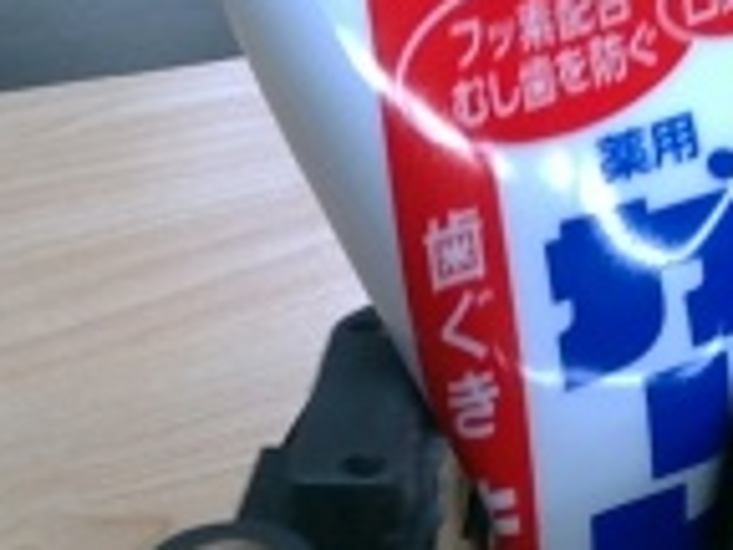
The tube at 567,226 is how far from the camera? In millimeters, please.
77 mm

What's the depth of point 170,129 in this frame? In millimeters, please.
343 mm

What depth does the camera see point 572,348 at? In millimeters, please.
79 mm

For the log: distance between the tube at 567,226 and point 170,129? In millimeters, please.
279 mm

